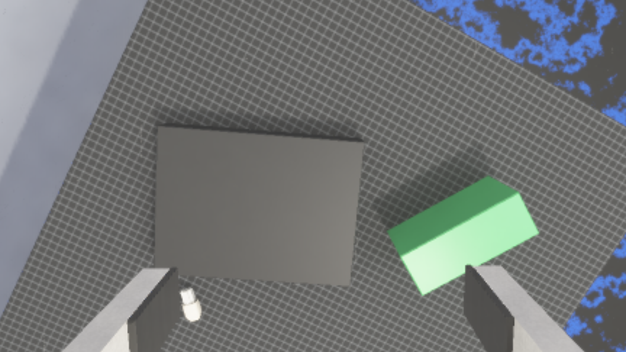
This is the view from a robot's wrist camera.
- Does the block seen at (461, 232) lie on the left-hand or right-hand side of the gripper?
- Right, as far as I can tell.
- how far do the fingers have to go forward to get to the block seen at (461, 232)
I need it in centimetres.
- 25.5 cm along the approach axis.
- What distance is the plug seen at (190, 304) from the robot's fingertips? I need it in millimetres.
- 380 mm in a straight line.
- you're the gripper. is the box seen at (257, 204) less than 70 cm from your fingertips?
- Yes
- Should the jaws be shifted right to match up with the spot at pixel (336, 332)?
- Yes
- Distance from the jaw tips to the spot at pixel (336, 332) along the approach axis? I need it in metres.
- Looks like 0.323 m.
